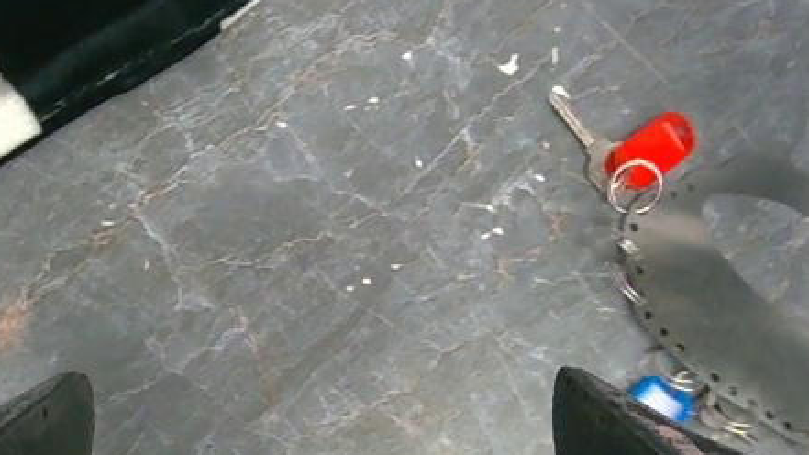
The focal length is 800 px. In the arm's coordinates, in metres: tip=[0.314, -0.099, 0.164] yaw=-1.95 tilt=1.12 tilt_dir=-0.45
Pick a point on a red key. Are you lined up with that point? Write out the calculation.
Red key: pixel (659, 142)
Where the gripper would land if it went straight down: (263, 435)
Offset right in the image ≈ 0.169 m
Offset up in the image ≈ 0.124 m
Image right, in the arm's axes = (cos(yaw), sin(yaw)) = (cos(-1.95), sin(-1.95)) = (-0.370, -0.929)
Image up, in the arm's axes = (-sin(yaw), cos(yaw)) = (0.929, -0.370)
Move = offset right · image right + offset up · image up = 0.169 · (-0.370, -0.929) + 0.124 · (0.929, -0.370) = (0.053, -0.203) m
New position = tip + move = (0.314, -0.099) + (0.053, -0.203) = (0.367, -0.302) m
Length of the move = √(0.053² + (-0.203)²) = 0.210 m
Lined up (within 0.02 m)? 0.210 ≥ 0.02, so no
